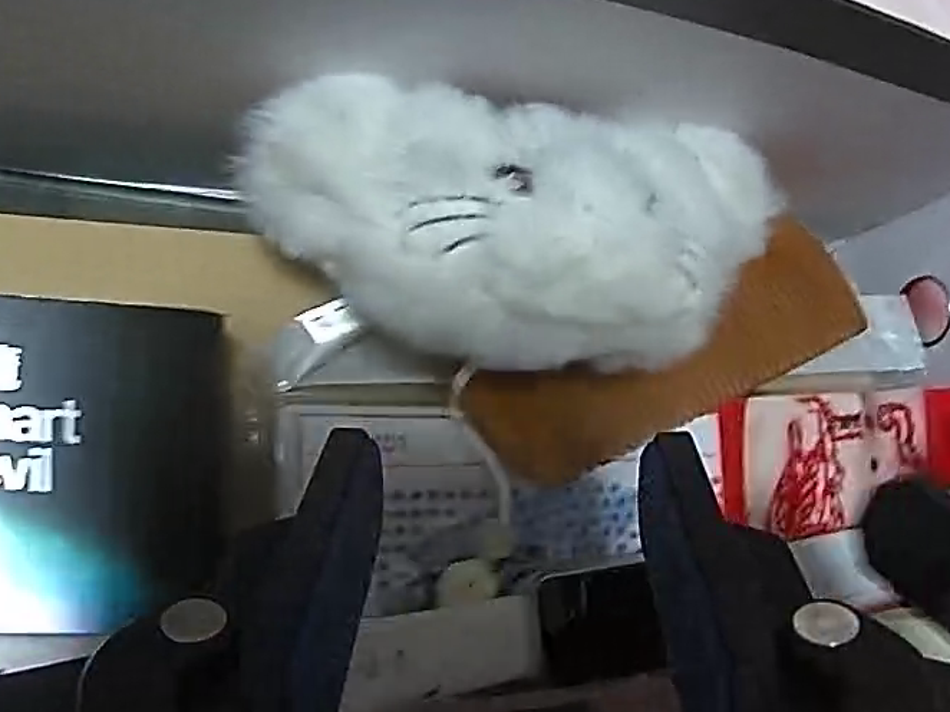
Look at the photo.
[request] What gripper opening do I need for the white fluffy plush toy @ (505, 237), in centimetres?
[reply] 4.8 cm.
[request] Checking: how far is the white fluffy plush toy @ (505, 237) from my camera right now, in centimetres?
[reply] 15.0 cm.
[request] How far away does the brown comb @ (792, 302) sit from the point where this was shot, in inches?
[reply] 7.3 in.
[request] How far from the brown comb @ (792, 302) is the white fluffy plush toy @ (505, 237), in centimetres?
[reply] 7.3 cm.
